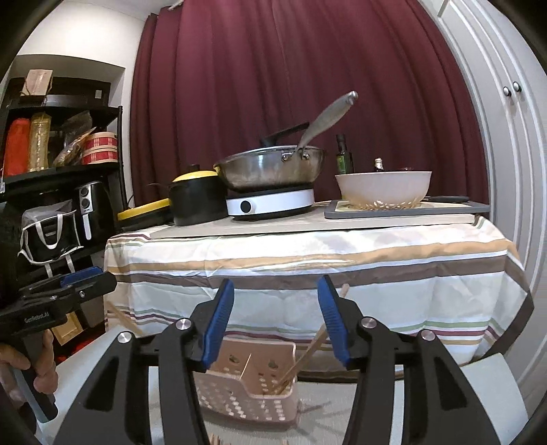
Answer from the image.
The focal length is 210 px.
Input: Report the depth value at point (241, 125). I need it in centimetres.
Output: 87.4 centimetres
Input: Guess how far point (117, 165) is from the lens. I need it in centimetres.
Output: 86.3 centimetres
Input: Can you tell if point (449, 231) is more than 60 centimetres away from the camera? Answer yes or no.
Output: no
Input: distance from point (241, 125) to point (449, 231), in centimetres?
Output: 90.2 centimetres
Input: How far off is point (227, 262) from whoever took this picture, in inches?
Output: 16.5 inches
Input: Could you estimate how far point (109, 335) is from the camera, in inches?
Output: 16.8 inches
